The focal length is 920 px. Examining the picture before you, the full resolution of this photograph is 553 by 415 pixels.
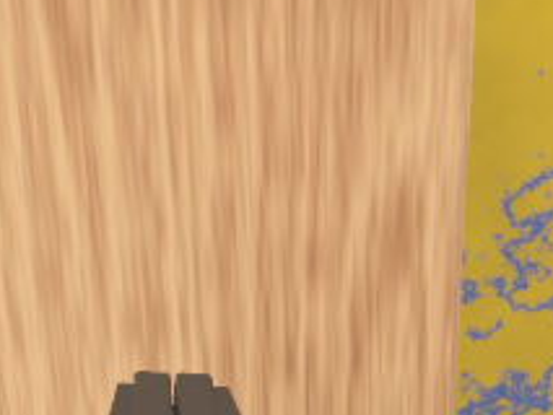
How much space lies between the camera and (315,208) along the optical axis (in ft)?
0.636

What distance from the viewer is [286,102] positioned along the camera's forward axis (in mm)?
183

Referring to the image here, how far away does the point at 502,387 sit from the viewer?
113.3 cm

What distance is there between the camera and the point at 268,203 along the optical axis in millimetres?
192

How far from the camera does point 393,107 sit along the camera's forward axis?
18.6cm

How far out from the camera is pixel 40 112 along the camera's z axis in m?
0.175
